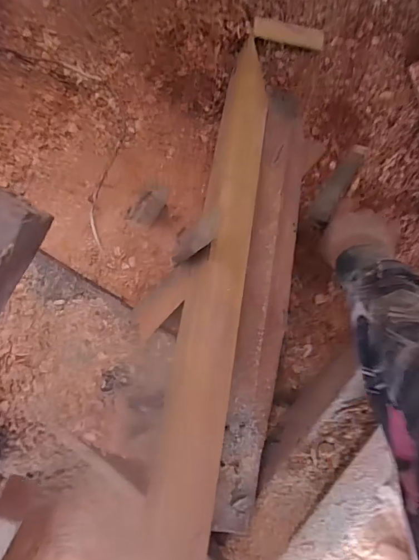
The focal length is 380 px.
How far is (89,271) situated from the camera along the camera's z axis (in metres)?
0.490

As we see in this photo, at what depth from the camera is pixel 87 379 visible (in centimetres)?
46.0

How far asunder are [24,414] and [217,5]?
68.8 cm

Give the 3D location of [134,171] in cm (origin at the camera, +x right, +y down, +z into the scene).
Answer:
(-11.2, -16.2, 57.1)

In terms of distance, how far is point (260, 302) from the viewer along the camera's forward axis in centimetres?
52.4

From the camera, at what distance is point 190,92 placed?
0.652 meters

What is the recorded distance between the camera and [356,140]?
71.3 cm

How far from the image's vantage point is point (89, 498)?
0.547 metres

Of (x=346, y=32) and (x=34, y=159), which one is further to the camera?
(x=346, y=32)

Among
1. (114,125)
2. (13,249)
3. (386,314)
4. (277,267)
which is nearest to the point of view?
(13,249)

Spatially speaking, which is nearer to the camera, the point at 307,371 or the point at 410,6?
the point at 307,371

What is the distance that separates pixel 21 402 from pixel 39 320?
0.100m

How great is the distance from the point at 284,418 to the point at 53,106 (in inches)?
22.14

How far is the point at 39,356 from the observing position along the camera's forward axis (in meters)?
0.448

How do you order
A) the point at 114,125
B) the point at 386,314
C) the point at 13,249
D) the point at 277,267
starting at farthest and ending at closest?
the point at 114,125 > the point at 277,267 > the point at 386,314 > the point at 13,249

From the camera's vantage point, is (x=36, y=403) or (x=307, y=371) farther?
(x=307, y=371)

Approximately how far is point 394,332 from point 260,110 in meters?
0.411

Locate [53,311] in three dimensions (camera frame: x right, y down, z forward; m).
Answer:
(-0.184, 0.037, 0.448)

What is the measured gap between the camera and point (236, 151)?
52.5 cm

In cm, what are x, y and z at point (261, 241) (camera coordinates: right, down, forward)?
(7.5, -5.6, 55.2)

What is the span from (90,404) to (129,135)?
41.7 cm

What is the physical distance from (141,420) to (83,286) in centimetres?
18.1

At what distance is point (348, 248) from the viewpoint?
444 mm
